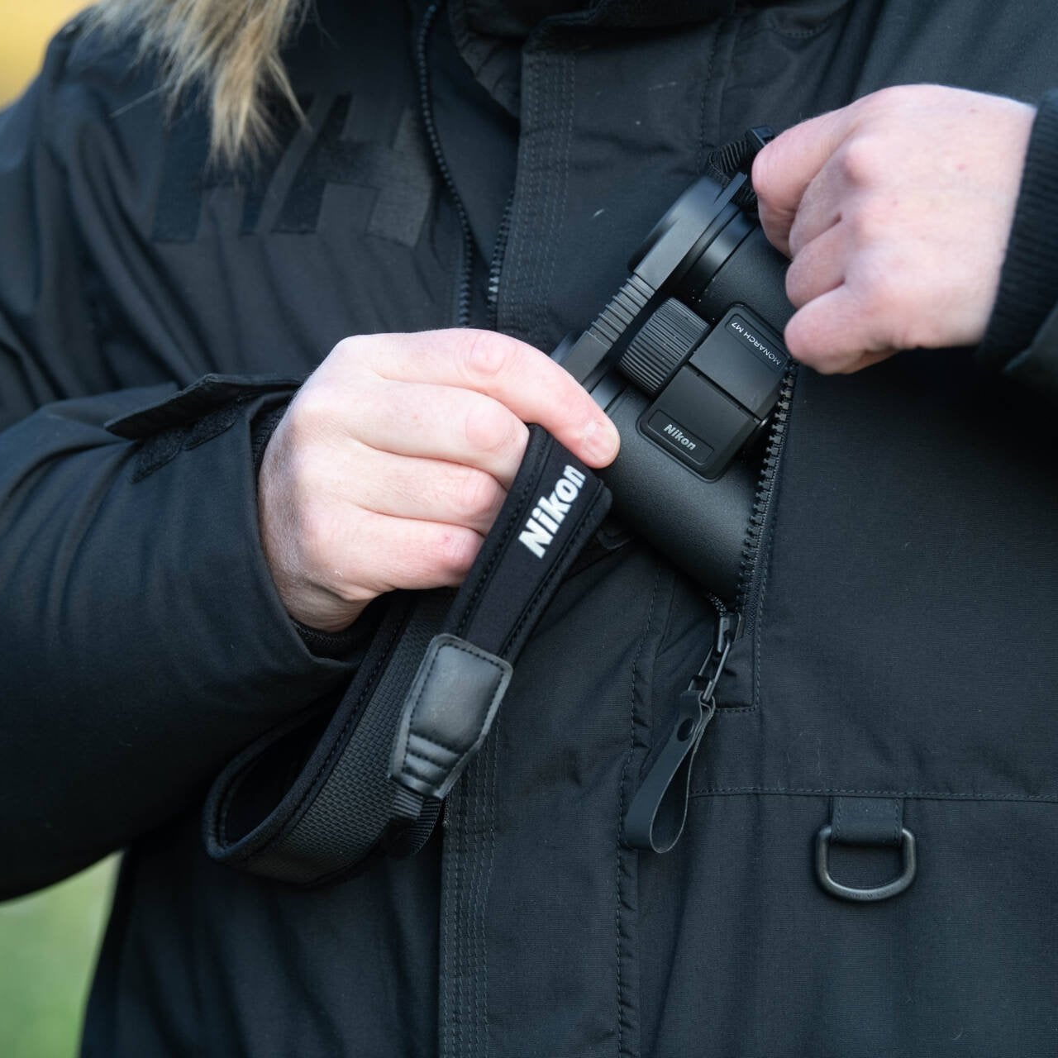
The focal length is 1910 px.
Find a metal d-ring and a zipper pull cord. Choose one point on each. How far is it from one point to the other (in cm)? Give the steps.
Metal d-ring: at (878, 888), depth: about 68.1 cm
Zipper pull cord: at (679, 752), depth: about 69.3 cm
Difference across the image: about 8.4 cm
Depth difference = 69.3 - 68.1 = 1.2 cm
Total distance = sqrt(difference across the image^2 + depth difference^2) = sqrt(8.4^2 + 1.2^2) = 8.5 cm
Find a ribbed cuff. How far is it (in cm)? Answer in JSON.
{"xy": [1050, 216], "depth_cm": 62.0}
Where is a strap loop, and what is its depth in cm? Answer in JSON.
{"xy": [407, 700], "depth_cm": 66.5}
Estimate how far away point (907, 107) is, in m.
0.645
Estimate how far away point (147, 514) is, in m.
0.764
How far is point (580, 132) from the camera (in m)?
0.769
